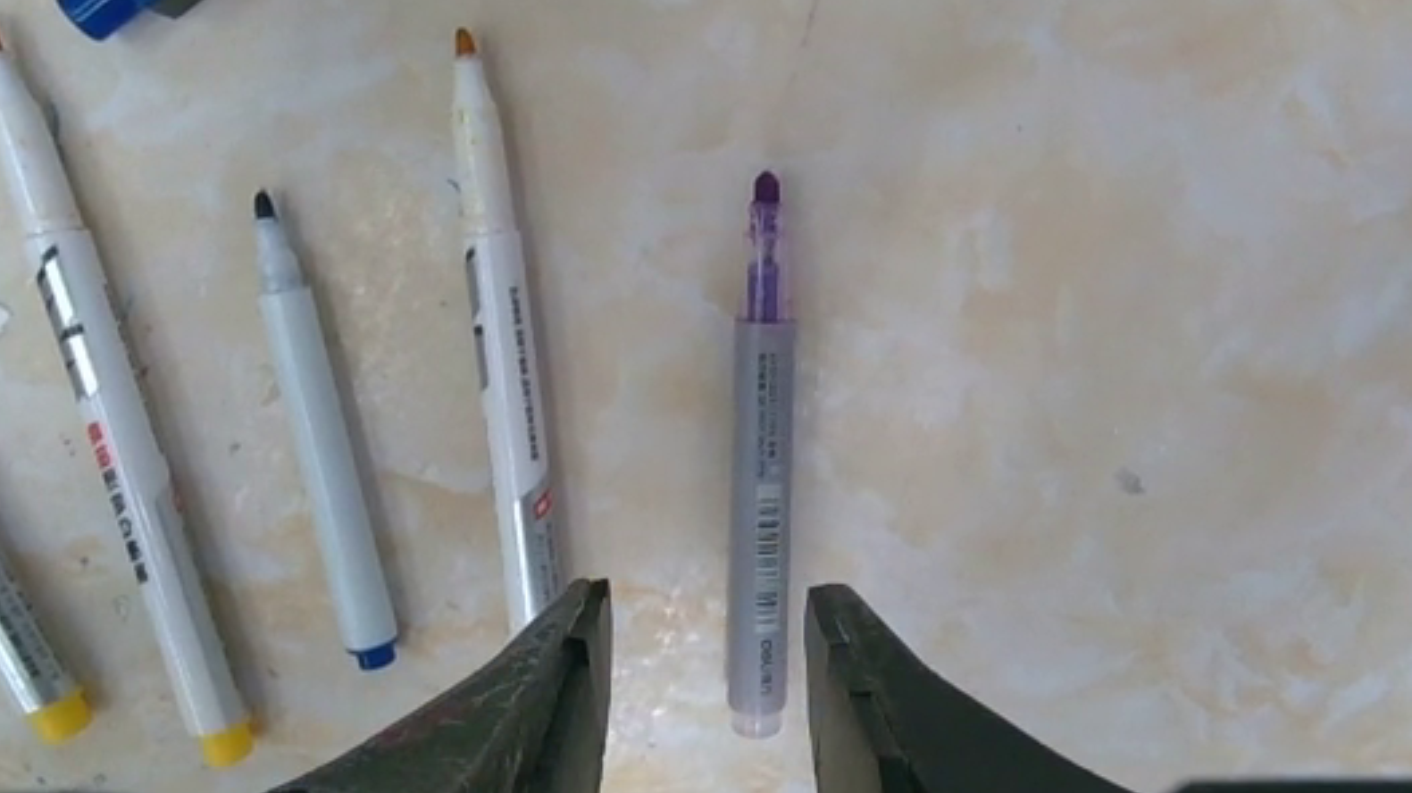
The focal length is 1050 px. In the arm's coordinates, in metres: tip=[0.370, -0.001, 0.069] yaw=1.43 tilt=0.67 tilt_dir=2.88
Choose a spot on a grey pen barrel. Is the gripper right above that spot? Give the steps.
Grey pen barrel: at (759, 518)
Going straight down, the gripper lands at: (689, 501)
Gap right in the image ~ 0.012 m
Gap up in the image ~ -0.002 m
Image right, in the arm's axes = (cos(yaw), sin(yaw)) = (cos(1.43), sin(1.43)) = (0.140, 0.990)
Image up, in the arm's axes = (-sin(yaw), cos(yaw)) = (-0.990, 0.140)
Move = gap right * image right + gap up * image up = 0.012 * (0.140, 0.990) + (-0.002) * (-0.990, 0.140) = (0.004, 0.012) m
Goal = tip + move = (0.370, -0.001) + (0.004, 0.012) = (0.374, 0.011) m
Length of the move = sqrt(0.004**2 + 0.012**2) = 0.013 m
Lined up (within 0.02 m)? 0.013 < 0.02, so yes
